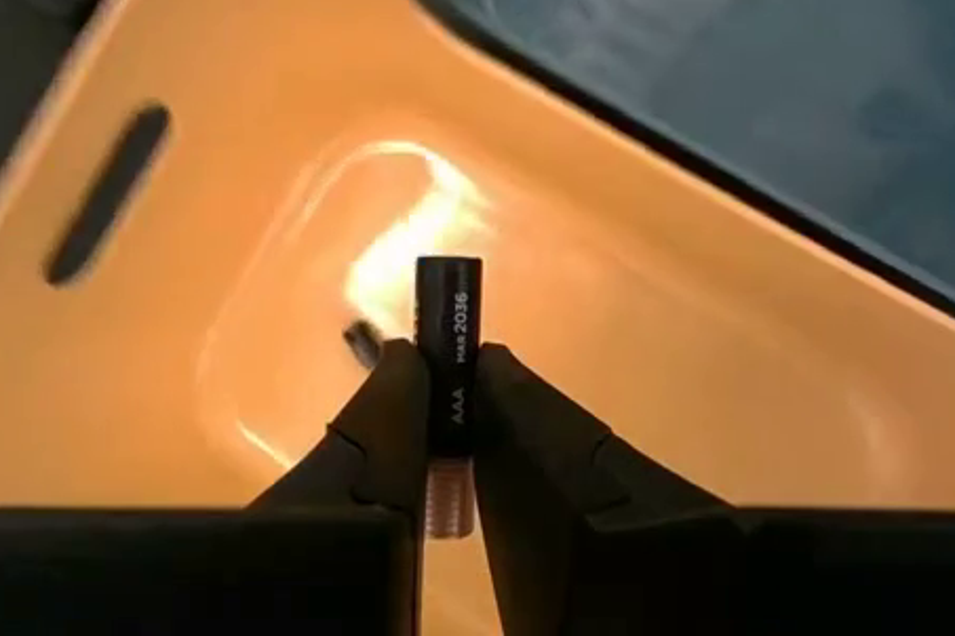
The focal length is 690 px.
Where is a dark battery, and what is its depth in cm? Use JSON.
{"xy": [447, 352], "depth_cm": 9.8}
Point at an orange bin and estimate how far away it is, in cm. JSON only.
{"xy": [17, 363], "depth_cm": 24.4}
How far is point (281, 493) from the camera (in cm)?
6.2
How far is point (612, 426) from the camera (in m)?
0.264
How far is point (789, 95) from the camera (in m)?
0.262
